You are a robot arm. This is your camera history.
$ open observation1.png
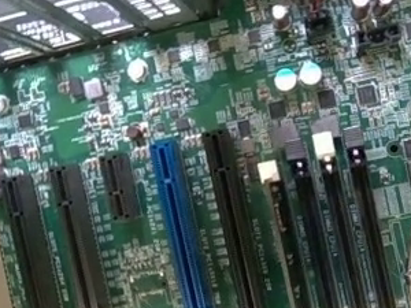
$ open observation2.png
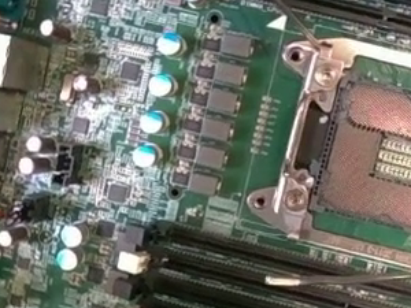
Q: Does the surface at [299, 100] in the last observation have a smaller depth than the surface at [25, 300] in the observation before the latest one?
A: Yes
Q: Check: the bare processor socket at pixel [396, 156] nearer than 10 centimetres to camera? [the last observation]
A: No
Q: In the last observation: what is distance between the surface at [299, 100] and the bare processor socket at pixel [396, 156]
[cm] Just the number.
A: 4.2
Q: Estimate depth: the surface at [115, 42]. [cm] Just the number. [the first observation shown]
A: 22.0
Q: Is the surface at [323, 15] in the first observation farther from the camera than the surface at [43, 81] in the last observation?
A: No
